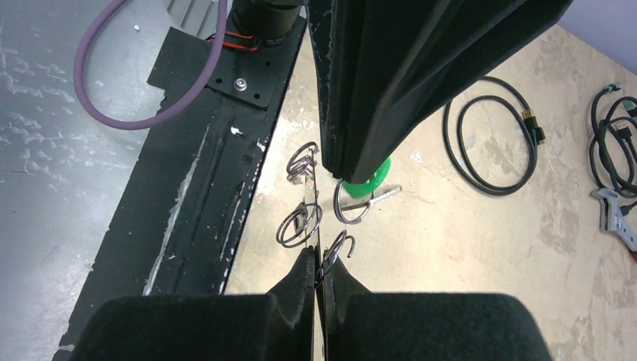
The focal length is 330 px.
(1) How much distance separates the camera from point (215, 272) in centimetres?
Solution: 30.9cm
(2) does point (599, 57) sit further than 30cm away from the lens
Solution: yes
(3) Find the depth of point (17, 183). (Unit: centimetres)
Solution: 26.3cm
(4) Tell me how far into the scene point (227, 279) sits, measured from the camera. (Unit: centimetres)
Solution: 31.2cm
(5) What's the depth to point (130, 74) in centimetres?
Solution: 30.6cm
